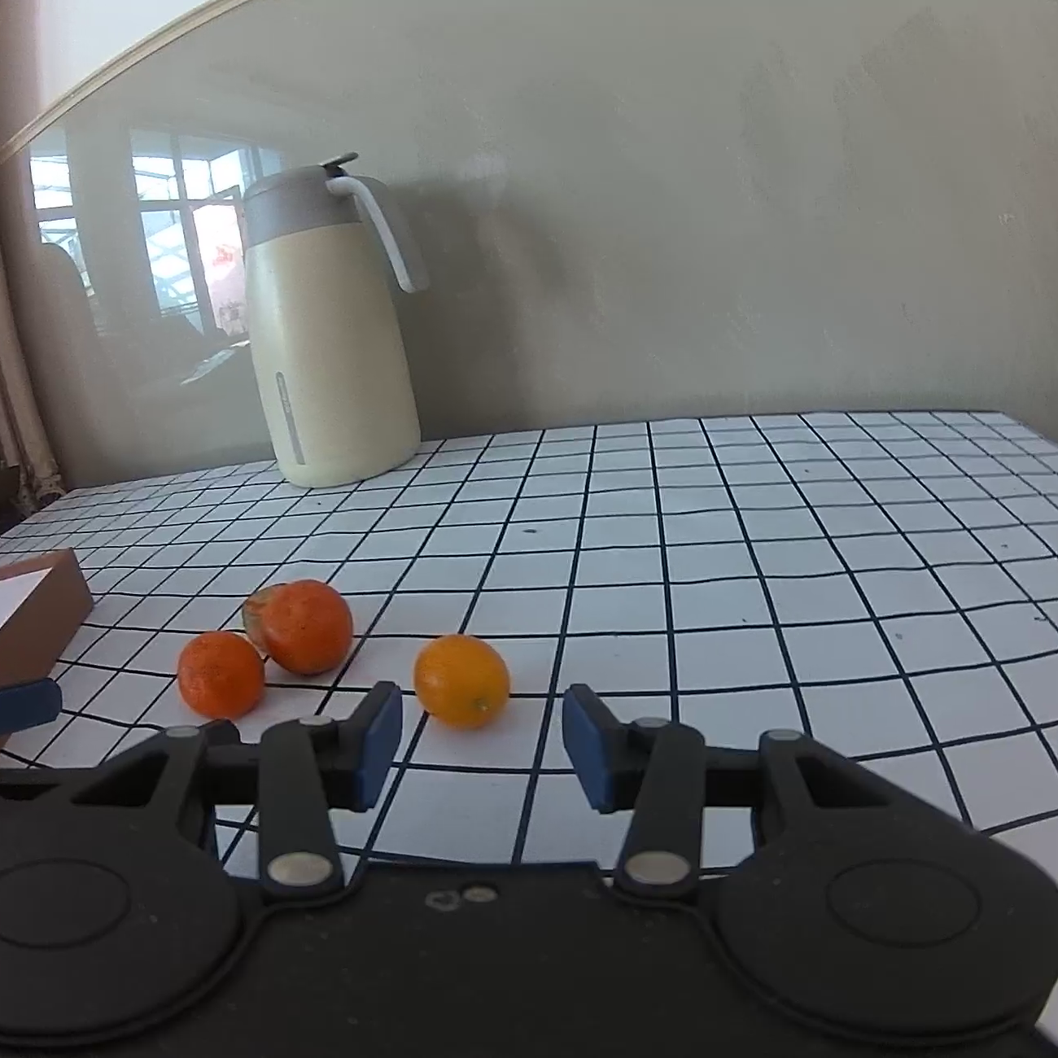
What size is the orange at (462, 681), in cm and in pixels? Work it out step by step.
Real size ≈ 3.4 cm
Edges: (414, 681), (509, 681)
Size in the image = 509 - 414 = 95 px
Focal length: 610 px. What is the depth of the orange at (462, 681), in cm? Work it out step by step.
Depth = focal length * real size / size in the image = 610 * 3.4 / 95 = 21.8 cm
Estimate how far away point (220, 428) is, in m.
0.66
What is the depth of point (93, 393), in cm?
68.0
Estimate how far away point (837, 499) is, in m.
0.33
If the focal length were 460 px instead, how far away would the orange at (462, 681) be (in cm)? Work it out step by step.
Depth = focal length * real size / size in the image = 460 * 3.4 / 95 = 16.5 cm
